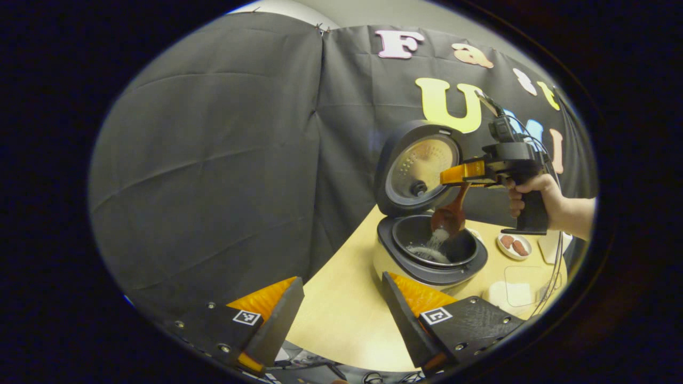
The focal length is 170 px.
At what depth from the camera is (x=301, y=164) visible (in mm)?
834

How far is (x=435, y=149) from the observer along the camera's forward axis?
339 millimetres

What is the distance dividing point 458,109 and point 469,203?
553mm

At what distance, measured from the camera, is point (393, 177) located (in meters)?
0.370

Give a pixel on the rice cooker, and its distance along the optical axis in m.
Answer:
[427, 251], 0.434 m

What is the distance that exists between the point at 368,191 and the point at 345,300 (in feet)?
2.236

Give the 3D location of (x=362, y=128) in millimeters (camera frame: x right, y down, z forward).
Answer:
(100, -406, 818)

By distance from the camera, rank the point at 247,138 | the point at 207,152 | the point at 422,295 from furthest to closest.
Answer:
the point at 247,138 > the point at 207,152 > the point at 422,295

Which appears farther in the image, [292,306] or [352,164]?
[352,164]

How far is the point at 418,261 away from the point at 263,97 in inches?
33.83

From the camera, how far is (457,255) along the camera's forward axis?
34.9cm

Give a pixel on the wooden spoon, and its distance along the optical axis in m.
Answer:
[451,215], 0.328 m

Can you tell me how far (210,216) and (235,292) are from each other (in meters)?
0.453

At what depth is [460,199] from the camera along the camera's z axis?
312mm

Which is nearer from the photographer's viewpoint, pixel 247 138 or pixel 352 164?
pixel 247 138

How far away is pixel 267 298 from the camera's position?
0.308 feet

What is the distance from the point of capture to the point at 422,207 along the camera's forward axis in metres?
0.430

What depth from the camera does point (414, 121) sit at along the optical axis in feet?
0.943

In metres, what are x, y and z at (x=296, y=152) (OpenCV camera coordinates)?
(-0.231, -0.247, 0.793)
